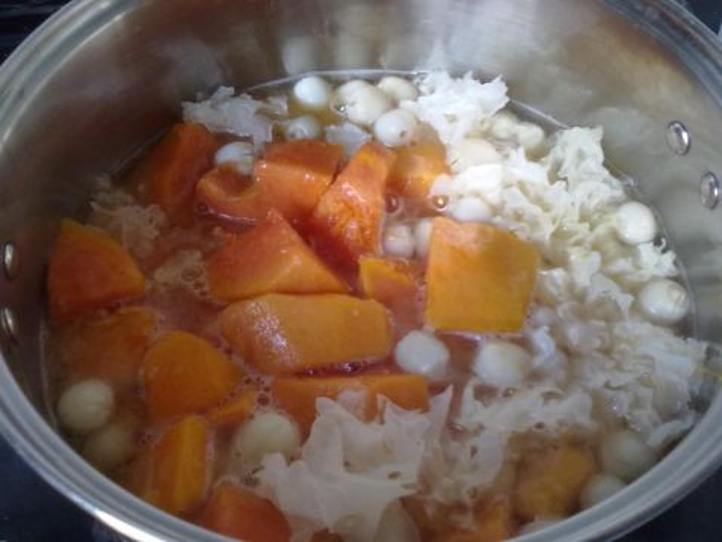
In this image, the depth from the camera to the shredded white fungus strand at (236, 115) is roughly 0.443 m.
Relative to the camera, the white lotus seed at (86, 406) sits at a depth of 0.368 m.
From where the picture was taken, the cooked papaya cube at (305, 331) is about 0.373 m away.
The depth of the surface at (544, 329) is 0.388 m.
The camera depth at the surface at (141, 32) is 0.411 m.
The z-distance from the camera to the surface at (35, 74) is 0.373 m.
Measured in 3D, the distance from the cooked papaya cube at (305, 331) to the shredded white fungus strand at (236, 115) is 0.101 m.
